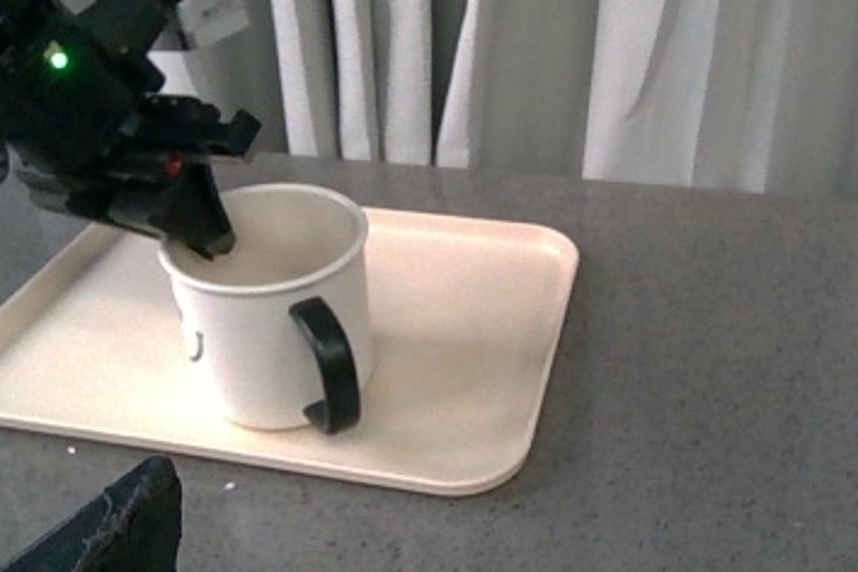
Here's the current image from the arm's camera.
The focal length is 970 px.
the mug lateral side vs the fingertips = Left.
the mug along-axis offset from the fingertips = 10.4 inches.
